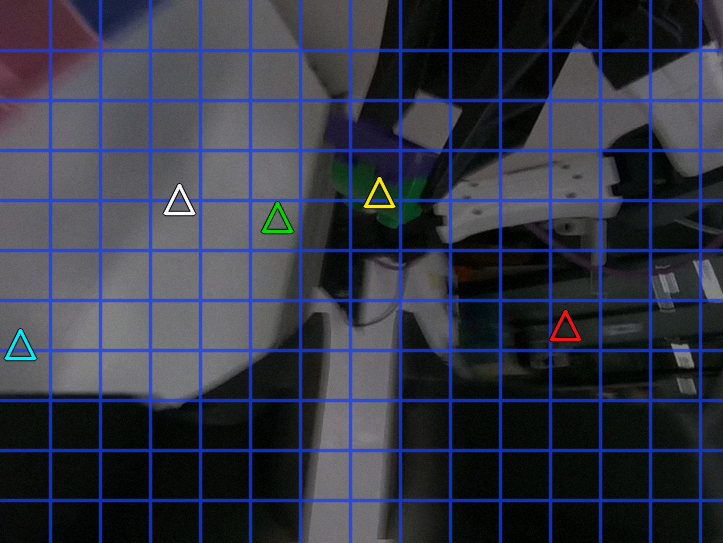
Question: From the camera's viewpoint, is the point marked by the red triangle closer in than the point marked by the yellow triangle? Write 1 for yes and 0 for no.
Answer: 0

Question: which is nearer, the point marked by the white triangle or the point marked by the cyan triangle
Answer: The point marked by the cyan triangle.

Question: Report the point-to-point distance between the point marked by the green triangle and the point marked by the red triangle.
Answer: 478.7cm.

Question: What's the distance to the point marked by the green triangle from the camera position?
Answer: 49.7cm.

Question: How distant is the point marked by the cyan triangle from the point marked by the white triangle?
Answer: 16.5cm.

